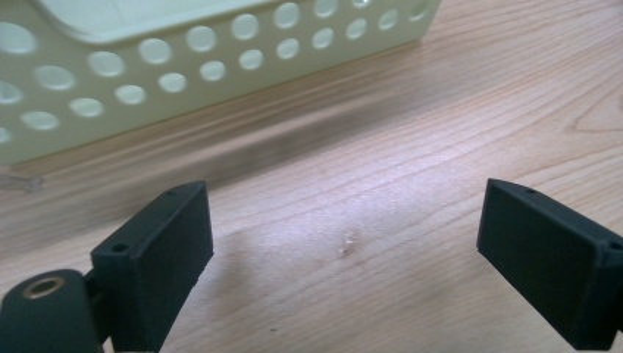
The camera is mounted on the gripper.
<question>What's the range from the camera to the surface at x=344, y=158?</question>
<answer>The surface at x=344, y=158 sits about 0.132 metres away.</answer>
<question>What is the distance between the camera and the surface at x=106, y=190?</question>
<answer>Looks like 0.123 metres.</answer>
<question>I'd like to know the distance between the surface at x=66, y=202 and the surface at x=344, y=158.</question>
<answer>They're about 0.109 metres apart.</answer>
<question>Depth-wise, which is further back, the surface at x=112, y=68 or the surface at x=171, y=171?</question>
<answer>My answer is the surface at x=171, y=171.</answer>
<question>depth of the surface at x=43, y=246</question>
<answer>It's roughly 0.114 metres from the lens.</answer>
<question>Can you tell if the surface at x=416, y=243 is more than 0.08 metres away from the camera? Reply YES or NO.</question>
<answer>YES</answer>
